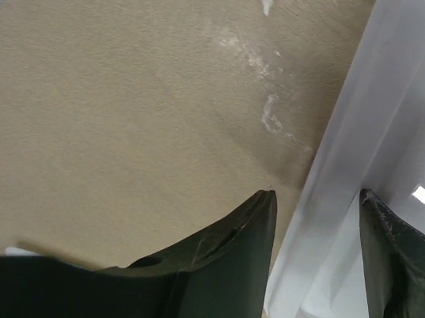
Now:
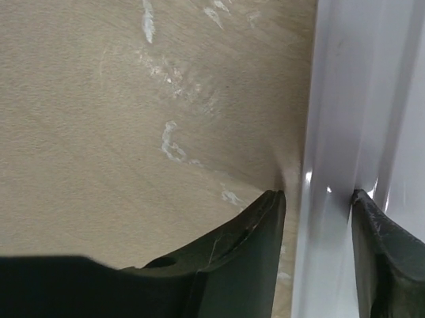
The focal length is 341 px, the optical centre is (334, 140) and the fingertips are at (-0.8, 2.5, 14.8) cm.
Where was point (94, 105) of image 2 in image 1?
[208, 72]
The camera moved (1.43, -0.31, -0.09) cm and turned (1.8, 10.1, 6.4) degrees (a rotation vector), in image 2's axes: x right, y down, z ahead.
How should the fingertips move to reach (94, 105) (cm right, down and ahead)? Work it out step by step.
Match in image 1: (208, 72)
Lens distortion: small
Corrected for the turn = (208, 72) rotated by (-1.8, -10.1, -6.4) degrees = (128, 97)
Shift in x = 128 - 94 = 34 px
Pixels from centre = 128 - 334 = -206 px
Depth = (focal length * move right - pixels from centre * move ahead) / shift = (341 * 1.43 - (-206) * (-0.09)) / 34 = (487.63 - 18.54) / 34 = 469.09 / 34 = 13.8 cm
Right of the camera = (x - centre x) * depth / focal length = (94 - 334) * 13.8 / 341 = -9.7 cm
Down from the camera = (y - centre y) * depth / focal length = (105 - 140) * 13.8 / 341 = -1.4 cm
Offset = (right, down, depth) - fingertips = (-9.7, -1.4, 13.8) - (-0.8, 2.5, 14.8) = (-8.9, -3.9, -1.0) cm
Would closing now pinch that exact spot? no
